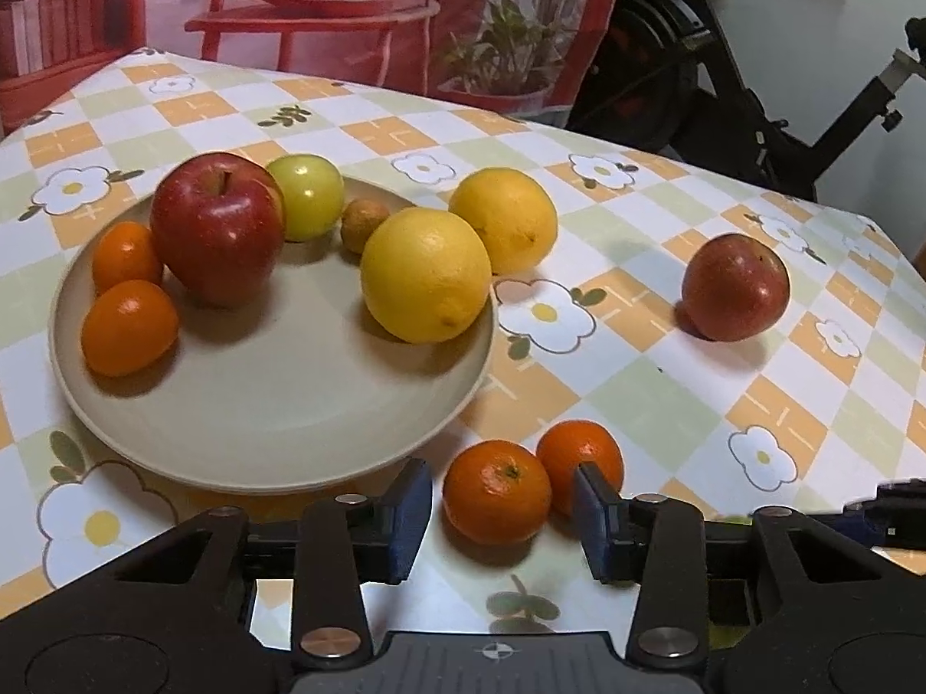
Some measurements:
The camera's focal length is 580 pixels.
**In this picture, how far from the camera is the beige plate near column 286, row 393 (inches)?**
9 inches.

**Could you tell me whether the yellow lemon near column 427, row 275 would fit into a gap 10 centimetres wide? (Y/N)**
Y.

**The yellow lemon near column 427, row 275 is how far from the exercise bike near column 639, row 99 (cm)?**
131 centimetres.

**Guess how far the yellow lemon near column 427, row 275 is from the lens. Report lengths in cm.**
22 centimetres.

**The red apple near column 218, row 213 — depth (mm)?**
204 millimetres.

